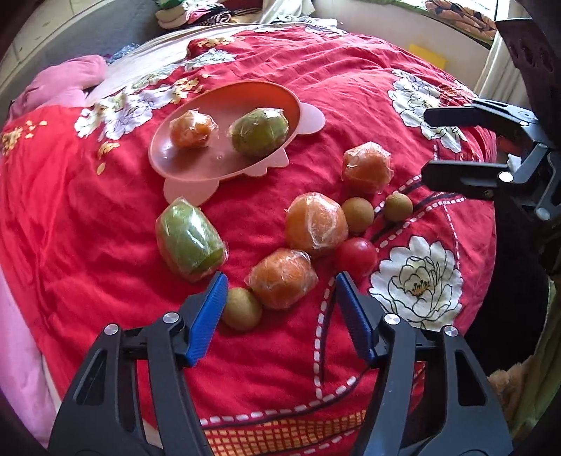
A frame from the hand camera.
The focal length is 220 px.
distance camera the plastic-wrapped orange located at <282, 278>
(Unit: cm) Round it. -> roughly 11 cm
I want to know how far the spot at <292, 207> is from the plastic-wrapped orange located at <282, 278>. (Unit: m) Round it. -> roughly 0.05 m
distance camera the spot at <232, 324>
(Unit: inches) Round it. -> roughly 5 in
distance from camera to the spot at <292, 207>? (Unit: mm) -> roughly 134 mm
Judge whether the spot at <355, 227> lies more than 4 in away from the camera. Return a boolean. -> true
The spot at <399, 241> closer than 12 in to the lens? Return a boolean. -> true
